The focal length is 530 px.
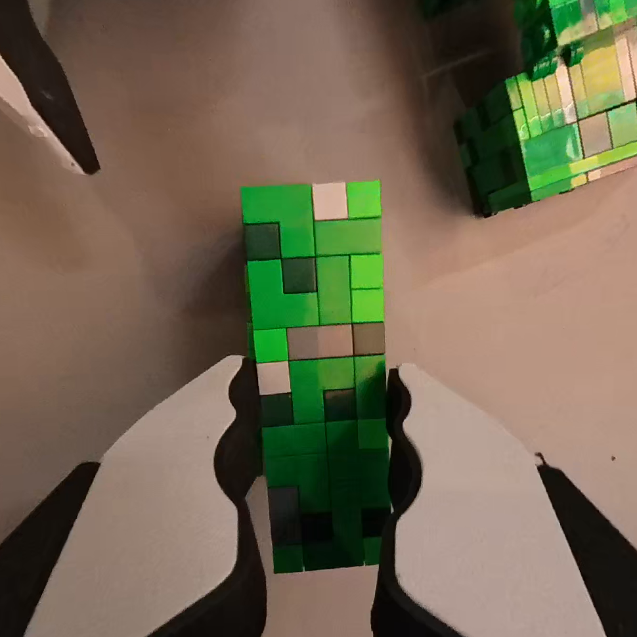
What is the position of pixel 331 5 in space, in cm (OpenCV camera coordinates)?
(0.4, -9.8, 19.3)

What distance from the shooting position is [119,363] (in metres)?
0.203

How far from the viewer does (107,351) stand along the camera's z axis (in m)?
0.202

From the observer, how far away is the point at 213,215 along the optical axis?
19.8 centimetres

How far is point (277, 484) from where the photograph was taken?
0.130 m

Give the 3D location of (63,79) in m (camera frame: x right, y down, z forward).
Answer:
(-0.062, -0.055, 0.141)

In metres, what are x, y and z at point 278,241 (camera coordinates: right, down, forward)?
(-0.010, -0.016, 0.128)

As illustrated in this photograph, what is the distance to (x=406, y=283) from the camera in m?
0.204

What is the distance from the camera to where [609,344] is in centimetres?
21.0

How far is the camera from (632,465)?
216 millimetres

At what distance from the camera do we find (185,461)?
9.0cm

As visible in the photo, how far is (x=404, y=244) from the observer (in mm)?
203
